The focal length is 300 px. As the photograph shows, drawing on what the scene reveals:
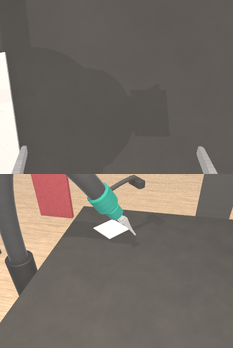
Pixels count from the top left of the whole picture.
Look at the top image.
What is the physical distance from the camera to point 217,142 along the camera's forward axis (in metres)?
0.21

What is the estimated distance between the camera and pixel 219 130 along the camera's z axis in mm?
207

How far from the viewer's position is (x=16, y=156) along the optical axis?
0.20 metres

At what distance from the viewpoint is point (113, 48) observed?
0.654ft

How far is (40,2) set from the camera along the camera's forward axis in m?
0.19

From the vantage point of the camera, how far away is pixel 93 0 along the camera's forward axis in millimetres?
197

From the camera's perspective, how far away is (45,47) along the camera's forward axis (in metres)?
0.20

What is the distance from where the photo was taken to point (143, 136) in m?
0.20
